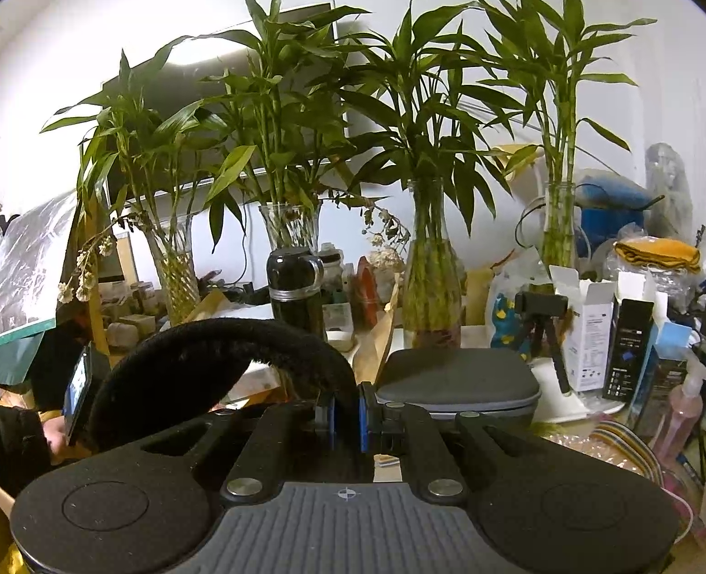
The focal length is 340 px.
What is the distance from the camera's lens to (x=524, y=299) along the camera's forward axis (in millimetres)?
458

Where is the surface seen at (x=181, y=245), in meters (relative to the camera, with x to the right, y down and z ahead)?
(-0.326, -0.084, 0.592)

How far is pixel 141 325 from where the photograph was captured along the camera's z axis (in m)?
0.943

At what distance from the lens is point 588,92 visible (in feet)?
2.611

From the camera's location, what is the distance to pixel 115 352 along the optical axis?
853mm

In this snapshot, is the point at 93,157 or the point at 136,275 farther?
the point at 136,275

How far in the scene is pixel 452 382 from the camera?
1.277 feet

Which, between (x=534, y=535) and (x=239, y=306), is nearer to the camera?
(x=534, y=535)

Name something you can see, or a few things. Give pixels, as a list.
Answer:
- black fuzzy band [205,350]

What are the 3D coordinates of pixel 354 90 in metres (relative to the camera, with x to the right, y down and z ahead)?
(0.004, -0.330, 0.508)

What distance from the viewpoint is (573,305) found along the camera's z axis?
1.358 ft

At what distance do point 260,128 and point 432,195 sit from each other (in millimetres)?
283

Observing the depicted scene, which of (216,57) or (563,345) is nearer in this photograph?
(563,345)

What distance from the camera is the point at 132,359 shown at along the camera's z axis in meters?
0.102

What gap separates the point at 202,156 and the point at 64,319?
0.488 m

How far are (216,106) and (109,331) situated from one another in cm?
78.8

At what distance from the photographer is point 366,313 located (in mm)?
868

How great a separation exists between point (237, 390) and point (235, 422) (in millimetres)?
408
